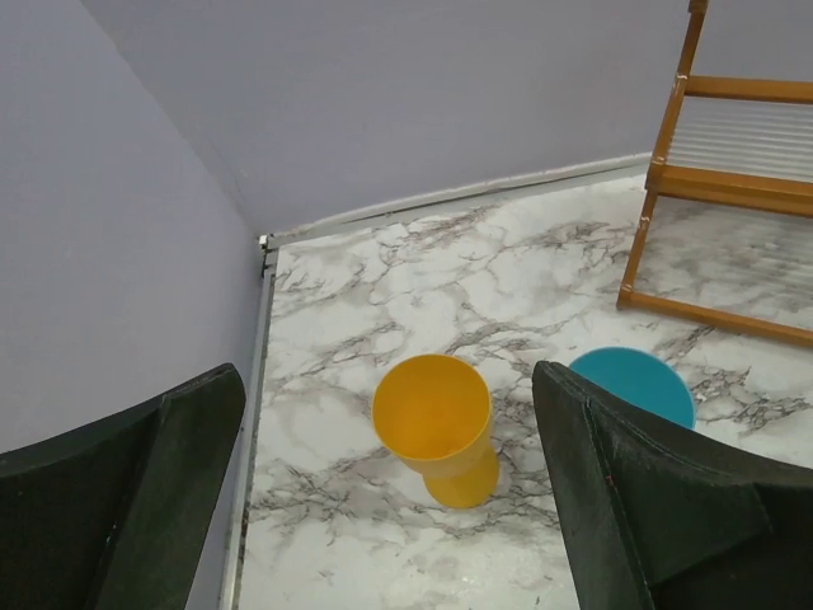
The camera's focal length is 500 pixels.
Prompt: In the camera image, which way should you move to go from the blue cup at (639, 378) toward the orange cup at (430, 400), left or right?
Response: left

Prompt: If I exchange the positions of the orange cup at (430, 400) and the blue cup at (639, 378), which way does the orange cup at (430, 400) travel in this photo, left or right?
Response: right

